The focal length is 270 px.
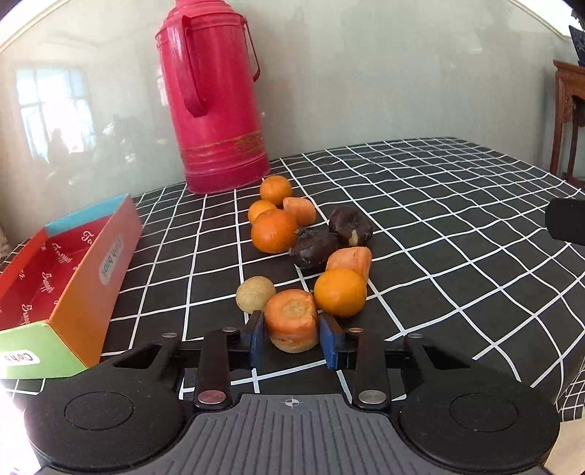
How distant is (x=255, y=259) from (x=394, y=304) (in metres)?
0.13

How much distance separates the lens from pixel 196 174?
0.40 metres

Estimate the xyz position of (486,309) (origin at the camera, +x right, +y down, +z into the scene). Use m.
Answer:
(0.134, 0.039, 0.151)

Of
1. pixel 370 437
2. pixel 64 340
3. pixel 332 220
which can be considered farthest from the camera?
pixel 332 220

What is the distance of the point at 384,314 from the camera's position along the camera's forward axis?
0.17m

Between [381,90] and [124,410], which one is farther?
[381,90]

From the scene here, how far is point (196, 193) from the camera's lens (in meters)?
0.42

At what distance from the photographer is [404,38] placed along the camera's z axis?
44.5 centimetres

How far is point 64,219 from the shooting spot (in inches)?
11.29

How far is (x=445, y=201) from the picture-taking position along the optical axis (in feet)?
0.94

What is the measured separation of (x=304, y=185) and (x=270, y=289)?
23.5 cm

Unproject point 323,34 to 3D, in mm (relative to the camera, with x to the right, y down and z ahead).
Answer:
(63, -443, 423)

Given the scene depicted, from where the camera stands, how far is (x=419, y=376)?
69 millimetres

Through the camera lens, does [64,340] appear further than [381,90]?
No

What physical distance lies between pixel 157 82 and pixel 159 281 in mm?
418

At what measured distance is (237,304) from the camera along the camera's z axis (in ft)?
0.65

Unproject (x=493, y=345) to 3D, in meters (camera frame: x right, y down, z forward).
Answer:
(0.123, 0.057, 0.127)

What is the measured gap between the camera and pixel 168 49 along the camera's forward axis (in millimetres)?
279

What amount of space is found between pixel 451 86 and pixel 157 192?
0.74m

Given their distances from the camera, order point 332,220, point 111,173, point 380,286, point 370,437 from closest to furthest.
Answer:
point 370,437 < point 380,286 < point 332,220 < point 111,173

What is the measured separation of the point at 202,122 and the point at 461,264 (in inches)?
14.58

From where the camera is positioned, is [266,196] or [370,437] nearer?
[370,437]

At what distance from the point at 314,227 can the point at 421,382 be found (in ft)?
0.72
